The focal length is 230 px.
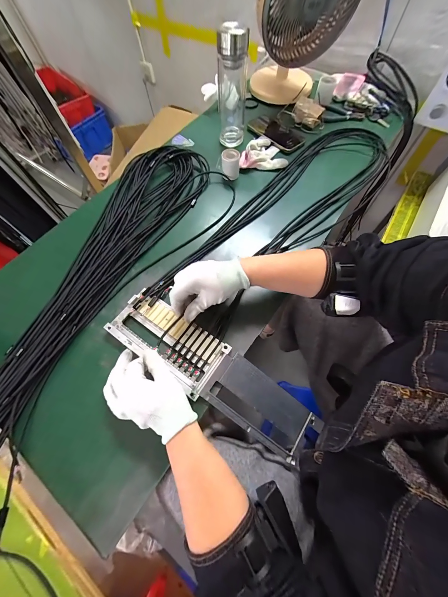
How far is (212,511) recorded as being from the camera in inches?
9.90

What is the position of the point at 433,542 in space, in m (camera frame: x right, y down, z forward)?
(0.116, 0.135, 0.125)

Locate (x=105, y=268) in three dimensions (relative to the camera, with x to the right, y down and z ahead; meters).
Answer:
(-0.232, -0.059, 0.444)

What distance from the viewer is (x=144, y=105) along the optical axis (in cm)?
141.1

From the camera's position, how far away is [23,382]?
35.0 centimetres

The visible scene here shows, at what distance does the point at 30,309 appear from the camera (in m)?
0.579

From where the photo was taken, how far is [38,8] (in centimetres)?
124.6

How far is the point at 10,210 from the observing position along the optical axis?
0.742 meters

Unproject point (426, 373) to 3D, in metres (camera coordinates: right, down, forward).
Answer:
(0.151, 0.056, 0.170)

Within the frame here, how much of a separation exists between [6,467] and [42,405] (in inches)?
3.51

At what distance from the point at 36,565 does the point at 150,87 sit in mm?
1822

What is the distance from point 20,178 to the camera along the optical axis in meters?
0.648

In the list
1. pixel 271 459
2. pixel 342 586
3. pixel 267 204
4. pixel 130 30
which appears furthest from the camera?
pixel 130 30

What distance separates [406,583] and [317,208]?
21.50 inches

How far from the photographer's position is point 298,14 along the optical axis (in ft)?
1.721

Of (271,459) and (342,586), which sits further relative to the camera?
(271,459)

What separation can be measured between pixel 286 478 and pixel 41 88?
3.929ft

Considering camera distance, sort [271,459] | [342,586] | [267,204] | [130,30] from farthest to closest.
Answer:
[130,30] > [267,204] > [271,459] > [342,586]

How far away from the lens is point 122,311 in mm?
412

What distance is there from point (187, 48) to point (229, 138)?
0.848m

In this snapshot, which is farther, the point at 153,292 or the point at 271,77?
the point at 271,77

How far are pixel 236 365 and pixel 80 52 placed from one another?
6.664 feet

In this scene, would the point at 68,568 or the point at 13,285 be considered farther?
the point at 13,285
